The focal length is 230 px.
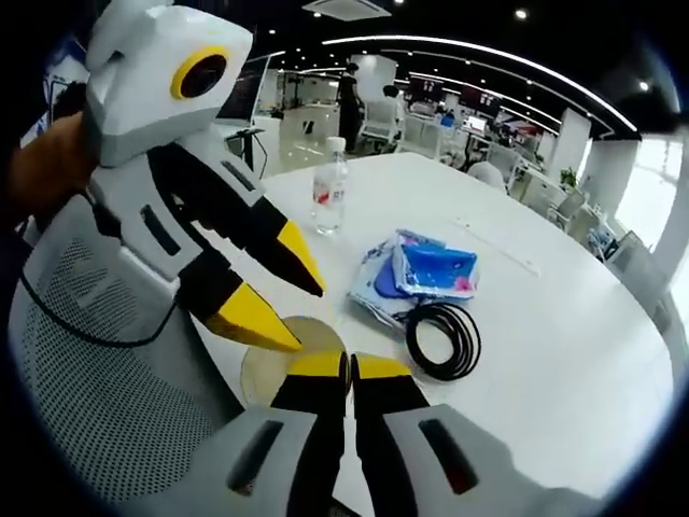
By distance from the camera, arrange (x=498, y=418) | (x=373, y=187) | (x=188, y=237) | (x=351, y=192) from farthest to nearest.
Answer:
(x=373, y=187) > (x=351, y=192) > (x=498, y=418) > (x=188, y=237)

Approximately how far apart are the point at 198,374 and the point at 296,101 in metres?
6.095

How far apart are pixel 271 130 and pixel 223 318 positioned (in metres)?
2.168

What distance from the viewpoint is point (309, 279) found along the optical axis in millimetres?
131

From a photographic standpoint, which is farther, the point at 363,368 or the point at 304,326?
the point at 304,326

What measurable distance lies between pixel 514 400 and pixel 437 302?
195 millimetres

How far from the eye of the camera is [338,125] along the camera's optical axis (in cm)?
373.3

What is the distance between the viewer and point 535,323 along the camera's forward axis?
29.9 centimetres

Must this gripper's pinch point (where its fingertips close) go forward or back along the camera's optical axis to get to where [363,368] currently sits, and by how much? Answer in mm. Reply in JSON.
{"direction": "back", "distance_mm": 38}

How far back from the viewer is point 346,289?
32.8 cm

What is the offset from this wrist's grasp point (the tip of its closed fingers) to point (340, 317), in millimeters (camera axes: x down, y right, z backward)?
(27, -22, -162)

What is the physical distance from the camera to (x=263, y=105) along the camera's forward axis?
465.0 cm

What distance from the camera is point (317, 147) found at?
375.0cm

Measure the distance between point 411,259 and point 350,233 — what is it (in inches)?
5.95

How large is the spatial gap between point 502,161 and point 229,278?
10.780 feet

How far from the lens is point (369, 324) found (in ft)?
0.934

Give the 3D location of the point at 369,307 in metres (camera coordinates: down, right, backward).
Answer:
(0.067, 0.026, -0.280)

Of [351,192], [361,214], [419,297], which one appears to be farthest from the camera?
[351,192]

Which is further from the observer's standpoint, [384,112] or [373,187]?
[384,112]

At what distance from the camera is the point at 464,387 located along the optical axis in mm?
219

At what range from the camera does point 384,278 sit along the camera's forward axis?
0.339 metres

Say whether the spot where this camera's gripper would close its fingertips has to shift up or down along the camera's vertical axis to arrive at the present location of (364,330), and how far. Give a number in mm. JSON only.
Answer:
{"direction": "down", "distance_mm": 41}

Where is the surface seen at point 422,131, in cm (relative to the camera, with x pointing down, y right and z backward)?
(-132.9, 79.5, -212.4)

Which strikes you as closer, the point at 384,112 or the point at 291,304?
the point at 291,304

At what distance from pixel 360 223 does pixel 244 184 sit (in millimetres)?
370

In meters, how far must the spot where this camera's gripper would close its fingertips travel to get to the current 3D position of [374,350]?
0.143

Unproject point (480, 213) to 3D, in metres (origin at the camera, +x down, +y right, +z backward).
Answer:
(-0.128, 0.414, -0.624)
